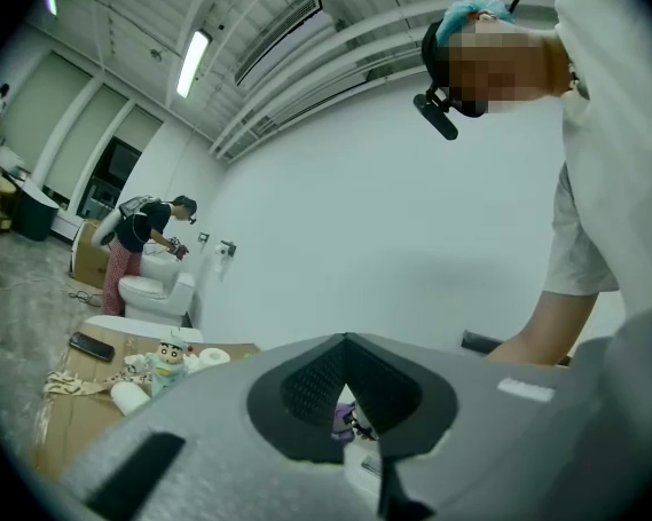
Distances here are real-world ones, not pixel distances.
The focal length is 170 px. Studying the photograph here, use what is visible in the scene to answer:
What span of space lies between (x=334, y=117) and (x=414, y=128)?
2.702 ft

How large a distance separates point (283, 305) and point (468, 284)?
0.771 metres

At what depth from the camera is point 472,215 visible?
431 millimetres

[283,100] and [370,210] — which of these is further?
[283,100]

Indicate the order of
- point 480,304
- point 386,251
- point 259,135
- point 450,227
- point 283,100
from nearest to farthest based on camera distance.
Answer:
point 480,304 → point 450,227 → point 386,251 → point 283,100 → point 259,135

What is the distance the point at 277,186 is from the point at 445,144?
1160mm

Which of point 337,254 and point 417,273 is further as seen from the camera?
point 337,254

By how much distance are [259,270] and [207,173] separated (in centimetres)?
296.1

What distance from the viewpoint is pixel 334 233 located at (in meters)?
0.776

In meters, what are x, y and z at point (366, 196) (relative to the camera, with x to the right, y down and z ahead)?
(0.177, -0.287, 0.725)

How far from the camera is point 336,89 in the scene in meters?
1.115

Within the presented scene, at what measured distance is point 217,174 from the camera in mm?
2822

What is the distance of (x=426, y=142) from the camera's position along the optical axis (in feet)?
1.965

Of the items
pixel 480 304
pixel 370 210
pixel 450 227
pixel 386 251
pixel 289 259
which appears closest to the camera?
pixel 480 304

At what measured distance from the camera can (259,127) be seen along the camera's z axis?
73.32 inches

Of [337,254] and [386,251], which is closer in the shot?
[386,251]

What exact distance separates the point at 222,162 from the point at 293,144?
242.1 centimetres

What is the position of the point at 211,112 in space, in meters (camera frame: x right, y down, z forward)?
(-1.922, -2.341, 1.978)

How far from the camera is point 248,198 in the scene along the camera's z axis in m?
1.602

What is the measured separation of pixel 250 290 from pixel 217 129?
322.8cm

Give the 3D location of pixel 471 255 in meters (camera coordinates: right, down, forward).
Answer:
(0.429, -0.008, 0.413)

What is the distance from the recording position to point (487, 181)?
41.2 centimetres

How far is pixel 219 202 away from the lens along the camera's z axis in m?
2.345
